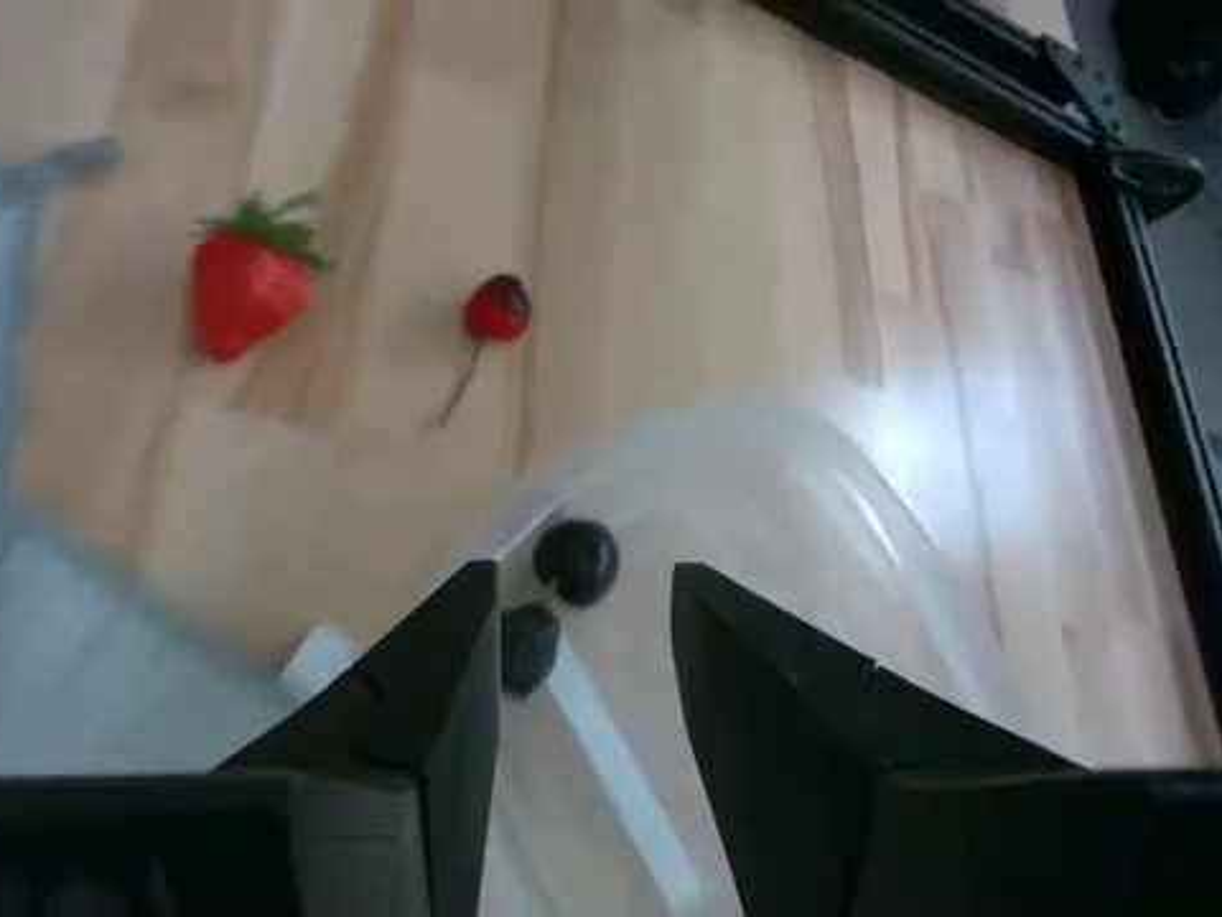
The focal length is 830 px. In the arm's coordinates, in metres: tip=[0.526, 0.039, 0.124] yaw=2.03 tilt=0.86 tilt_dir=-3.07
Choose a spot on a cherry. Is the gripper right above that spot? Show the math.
Cherry: at (497, 309)
Spot straight below the gripper: (375, 709)
Gap right in the picture ≈ 0.024 m
Gap up in the picture ≈ 0.118 m
Picture right, in the arm's axes = (cos(yaw), sin(yaw)) = (cos(2.03), sin(2.03)) = (-0.443, 0.896)
Picture up, in the arm's axes = (-sin(yaw), cos(yaw)) = (-0.896, -0.443)
Move = gap right × picture right + gap up × picture up = 0.024 × (-0.443, 0.896) + 0.118 × (-0.896, -0.443) = (-0.116, -0.031) m
Goal = tip + move = (0.526, 0.039) + (-0.116, -0.031) = (0.410, 0.008) m
Distance to move = √((-0.116)² + (-0.031)²) = 0.120 m
Lined up (within 0.02 m)? 0.120 ≥ 0.02, so no
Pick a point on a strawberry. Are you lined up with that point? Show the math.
Strawberry: at (243, 281)
Spot straight below the gripper: (375, 709)
Gap right in the picture ≈ -0.050 m
Gap up in the picture ≈ 0.100 m
Picture right, in the arm's axes = (cos(yaw), sin(yaw)) = (cos(2.03), sin(2.03)) = (-0.443, 0.896)
Picture up, in the arm's axes = (-sin(yaw), cos(yaw)) = (-0.896, -0.443)
Move = gap right × picture right + gap up × picture up = -0.050 × (-0.443, 0.896) + 0.100 × (-0.896, -0.443) = (-0.067, -0.089) m
Goal = tip + move = (0.526, 0.039) + (-0.067, -0.089) = (0.459, -0.050) m
Distance to move = √((-0.067)² + (-0.089)²) = 0.111 m
Lined up (within 0.02 m)? 0.111 ≥ 0.02, so no
